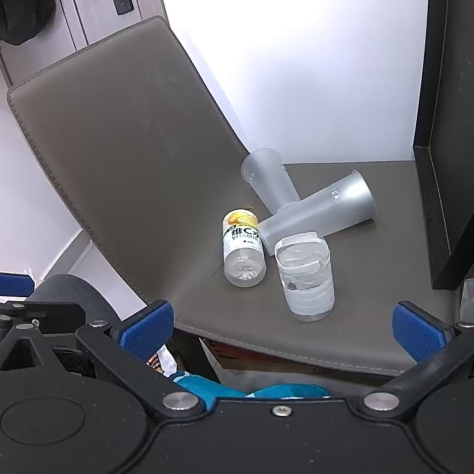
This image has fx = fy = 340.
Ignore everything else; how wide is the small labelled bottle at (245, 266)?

Somewhere near 57 mm.

